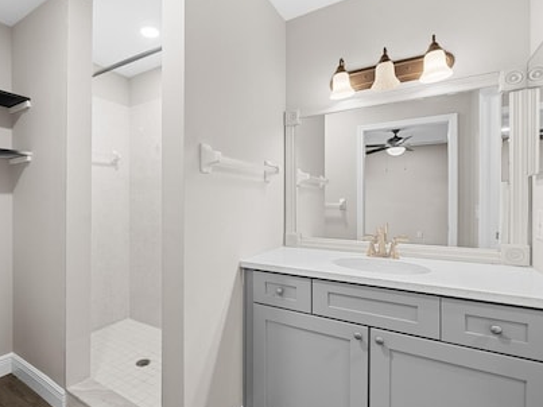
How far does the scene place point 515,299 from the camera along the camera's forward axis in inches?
48.4

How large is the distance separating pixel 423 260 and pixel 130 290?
2.38 meters

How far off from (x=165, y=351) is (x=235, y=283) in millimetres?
469

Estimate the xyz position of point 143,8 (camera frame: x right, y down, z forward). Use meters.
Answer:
(-0.82, -1.23, 2.04)

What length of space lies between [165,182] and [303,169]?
110 centimetres

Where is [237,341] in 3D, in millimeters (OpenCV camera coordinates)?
(-185, 701, 1691)

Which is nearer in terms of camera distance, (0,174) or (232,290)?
(232,290)

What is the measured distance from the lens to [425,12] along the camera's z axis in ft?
6.47

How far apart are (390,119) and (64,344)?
2236 mm

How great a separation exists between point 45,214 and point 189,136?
1.19 meters

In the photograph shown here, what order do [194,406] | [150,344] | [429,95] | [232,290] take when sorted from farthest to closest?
[150,344], [429,95], [232,290], [194,406]

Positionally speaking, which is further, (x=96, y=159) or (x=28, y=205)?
(x=96, y=159)

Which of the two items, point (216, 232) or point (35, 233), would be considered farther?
point (35, 233)

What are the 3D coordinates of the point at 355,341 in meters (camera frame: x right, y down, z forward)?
(0.33, 0.58, 1.47)

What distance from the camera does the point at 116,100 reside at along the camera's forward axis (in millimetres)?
2811

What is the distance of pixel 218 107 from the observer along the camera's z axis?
155 cm

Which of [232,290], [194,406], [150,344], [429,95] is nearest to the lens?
[194,406]

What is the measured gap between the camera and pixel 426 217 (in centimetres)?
197

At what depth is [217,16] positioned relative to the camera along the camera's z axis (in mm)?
1532

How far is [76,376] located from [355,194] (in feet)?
6.35

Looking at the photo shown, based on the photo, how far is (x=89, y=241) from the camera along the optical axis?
188 cm

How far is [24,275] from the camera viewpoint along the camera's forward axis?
196 cm

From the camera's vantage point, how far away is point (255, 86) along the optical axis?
191 cm
